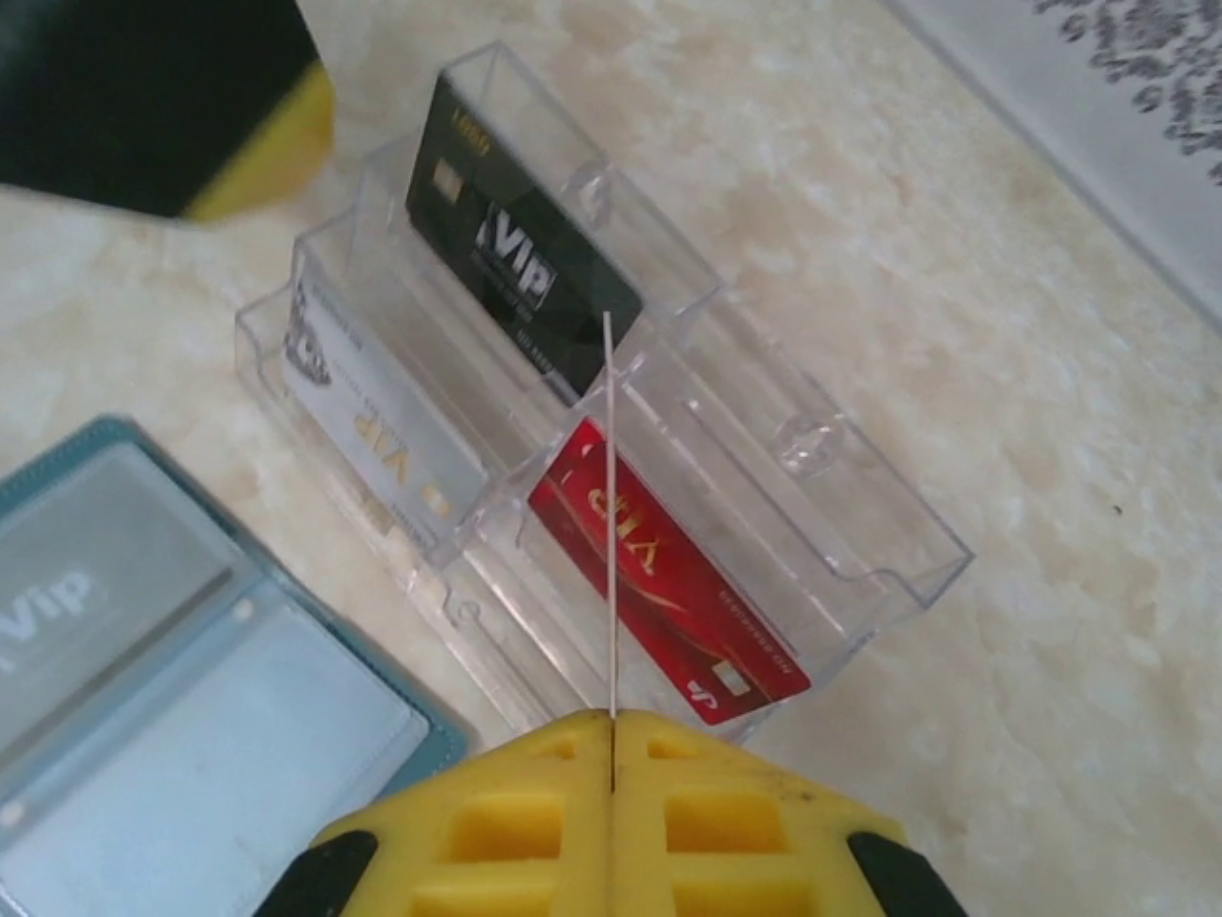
Next: overall length of the black VIP card at [506, 239]. Roughly 8.3 centimeters.
